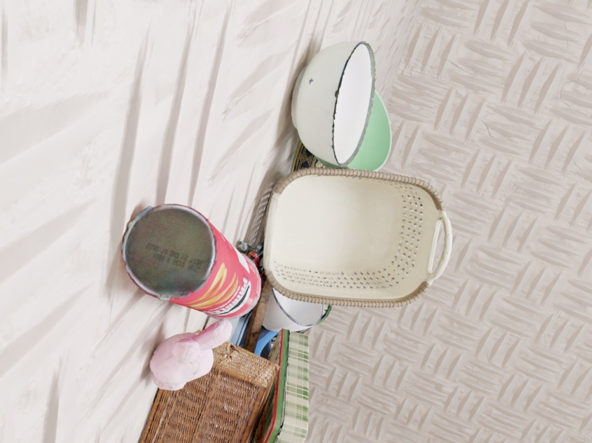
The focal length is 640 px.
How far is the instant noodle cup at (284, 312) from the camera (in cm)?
111.3
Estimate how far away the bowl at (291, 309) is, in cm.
99.3
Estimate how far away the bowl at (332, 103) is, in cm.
81.1
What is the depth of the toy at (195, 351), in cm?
62.5
